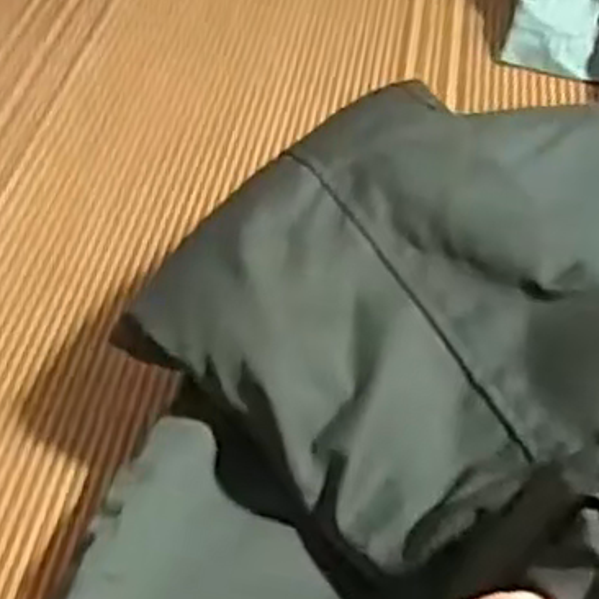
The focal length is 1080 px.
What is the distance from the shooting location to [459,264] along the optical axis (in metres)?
0.53

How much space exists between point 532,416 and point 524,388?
0.54 inches

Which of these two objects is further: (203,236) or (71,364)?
(71,364)

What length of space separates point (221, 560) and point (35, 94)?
44.7 centimetres

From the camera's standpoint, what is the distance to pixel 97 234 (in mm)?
693

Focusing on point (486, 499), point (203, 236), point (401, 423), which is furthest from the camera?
point (203, 236)

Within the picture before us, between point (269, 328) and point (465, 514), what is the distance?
0.13 metres

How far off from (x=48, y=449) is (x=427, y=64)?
0.41 meters

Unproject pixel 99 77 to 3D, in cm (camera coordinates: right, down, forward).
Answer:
(-15.3, -16.9, 80.9)

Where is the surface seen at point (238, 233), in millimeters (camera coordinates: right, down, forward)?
(-31, -34, 547)

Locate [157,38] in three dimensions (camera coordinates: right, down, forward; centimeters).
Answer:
(-11.4, -20.9, 84.5)

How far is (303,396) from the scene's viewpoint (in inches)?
19.84

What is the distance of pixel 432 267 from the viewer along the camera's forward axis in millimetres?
533

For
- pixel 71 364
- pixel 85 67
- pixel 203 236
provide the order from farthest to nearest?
pixel 85 67 → pixel 71 364 → pixel 203 236

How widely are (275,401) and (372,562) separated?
8.3 centimetres

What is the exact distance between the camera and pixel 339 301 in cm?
52.8

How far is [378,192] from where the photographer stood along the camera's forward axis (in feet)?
1.78

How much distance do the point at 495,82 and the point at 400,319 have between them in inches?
13.19

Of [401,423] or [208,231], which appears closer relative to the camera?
[401,423]

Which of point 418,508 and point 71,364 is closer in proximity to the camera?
point 418,508

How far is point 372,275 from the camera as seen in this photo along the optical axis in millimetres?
534

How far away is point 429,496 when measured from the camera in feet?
1.58

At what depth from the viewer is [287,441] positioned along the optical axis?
49.5cm
